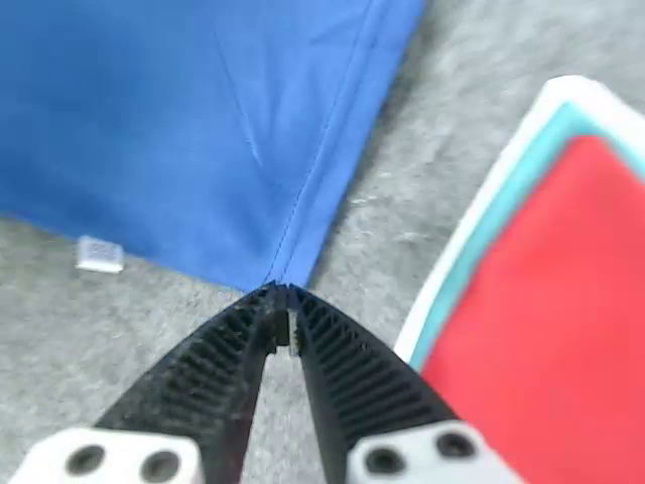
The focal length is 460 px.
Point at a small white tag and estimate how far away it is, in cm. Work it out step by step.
Pixel: (99, 255)
Edge pixels: (77, 251), (123, 258)
Apparent size = sqrt((123 - 77)^2 + (258 - 251)^2) = 47 px
Actual size: about 1.9 cm
Depth = focal length * actual size / apparent size = 460 * 1.9 / 47 = 18.6 cm
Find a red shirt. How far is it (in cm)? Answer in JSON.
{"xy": [544, 304], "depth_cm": 16.8}
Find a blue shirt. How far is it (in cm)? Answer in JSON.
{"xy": [182, 132], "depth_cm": 18.0}
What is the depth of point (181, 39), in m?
0.174
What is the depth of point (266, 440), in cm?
21.1
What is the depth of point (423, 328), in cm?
19.4
